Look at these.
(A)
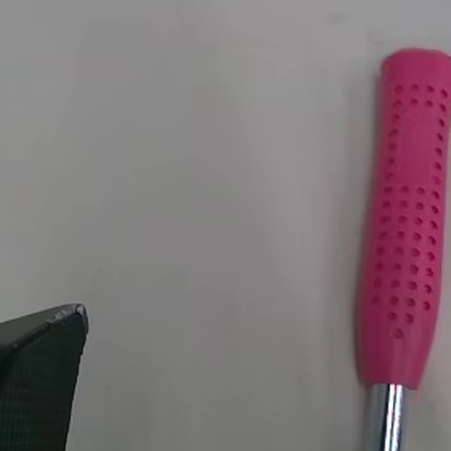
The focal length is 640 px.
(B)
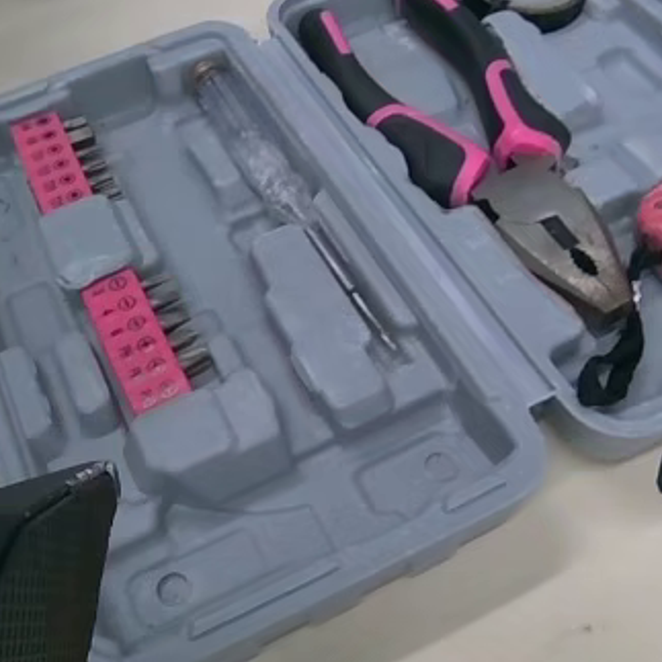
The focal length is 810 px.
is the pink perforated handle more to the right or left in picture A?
right

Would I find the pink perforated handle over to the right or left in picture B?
left

